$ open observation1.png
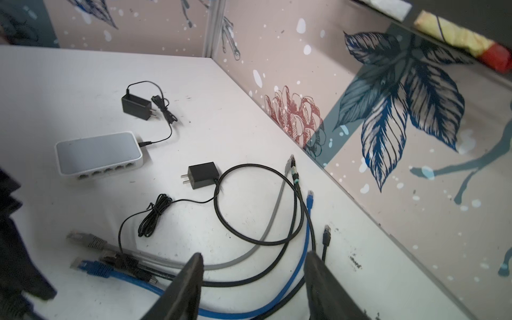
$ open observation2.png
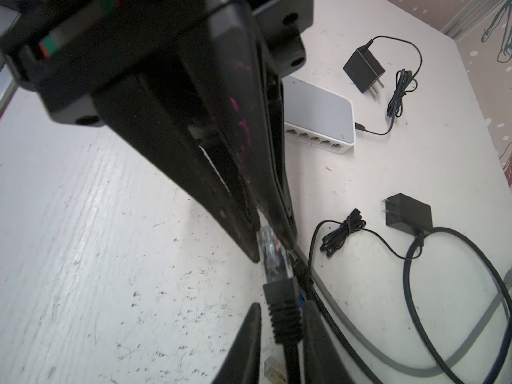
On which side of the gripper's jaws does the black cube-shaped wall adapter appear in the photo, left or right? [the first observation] left
